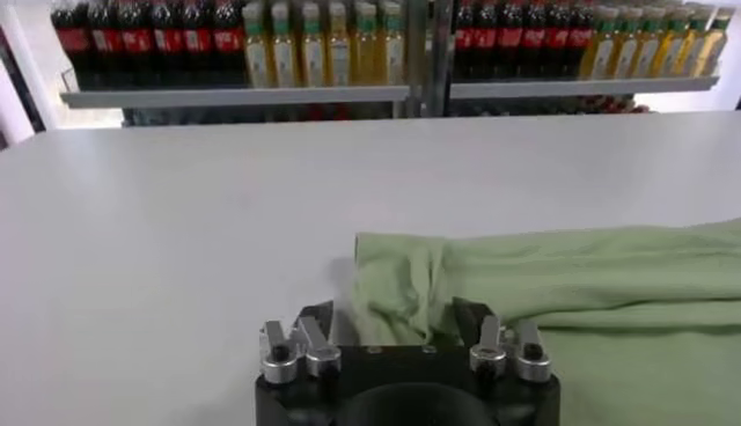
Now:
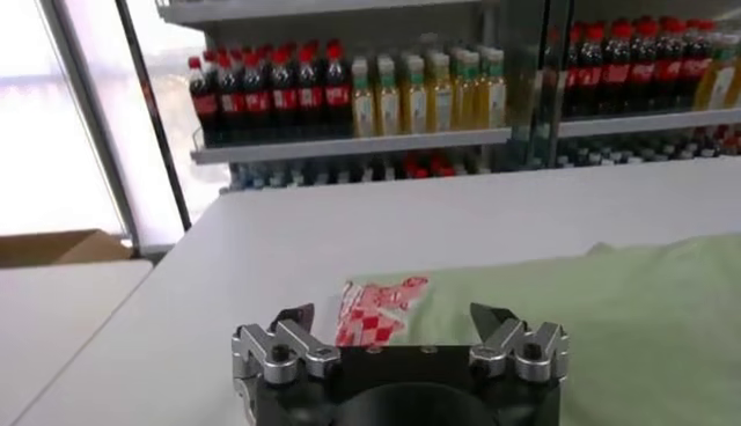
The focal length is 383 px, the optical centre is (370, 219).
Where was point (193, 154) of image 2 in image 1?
[64, 96]
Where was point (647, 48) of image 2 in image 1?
[538, 14]
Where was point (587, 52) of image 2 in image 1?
[483, 14]
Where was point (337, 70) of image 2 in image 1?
[225, 11]
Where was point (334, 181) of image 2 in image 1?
hidden
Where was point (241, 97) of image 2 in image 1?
[116, 35]
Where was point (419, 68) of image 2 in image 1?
[314, 17]
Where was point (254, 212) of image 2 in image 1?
[69, 150]
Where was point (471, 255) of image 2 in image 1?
[269, 194]
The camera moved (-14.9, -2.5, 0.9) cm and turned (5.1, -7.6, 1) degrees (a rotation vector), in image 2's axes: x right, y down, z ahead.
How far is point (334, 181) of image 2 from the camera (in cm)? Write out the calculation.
Same point in image 1: hidden, so can't triangulate
Depth ~ 123.5 cm
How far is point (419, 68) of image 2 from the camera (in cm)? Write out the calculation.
Same point in image 1: (314, 17)
Lens distortion: small
Corrected for the turn = (314, 17) rotated by (-5.1, 7.6, -1) degrees = (363, 61)
Parallax in x = 363 - 419 = -56 px
Pixels from centre = 363 - 370 = -7 px
Depth = (focal length * move right - pixels from centre * move ahead) / parallax = (383 * (-14.9) - (-7) * 0.9) / (-56) = (-5706.7 - (-6.3)) / (-56) = -5700.4 / (-56) = 101.8 cm
